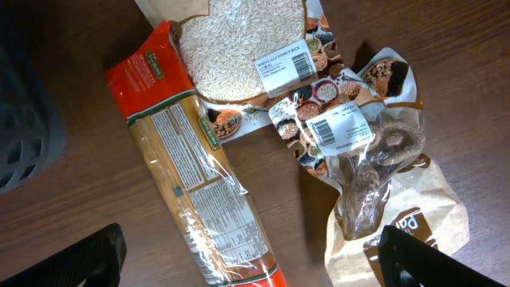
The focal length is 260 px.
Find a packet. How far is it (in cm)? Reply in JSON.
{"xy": [205, 196], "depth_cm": 23.6}
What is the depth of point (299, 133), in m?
0.23
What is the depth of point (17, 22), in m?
0.27
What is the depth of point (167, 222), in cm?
28.8
